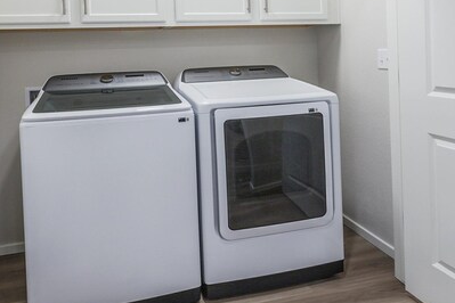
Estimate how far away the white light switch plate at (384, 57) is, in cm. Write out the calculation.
Endpoints: (383, 48), (383, 70)
Physical size ~ 12.1 cm
Size in pixels = 70 - 48 = 22 px
Focal length ~ 400 px
Distance = focal length * physical size / size in pixels = 400 * 12.1 / 22 = 220.0 cm
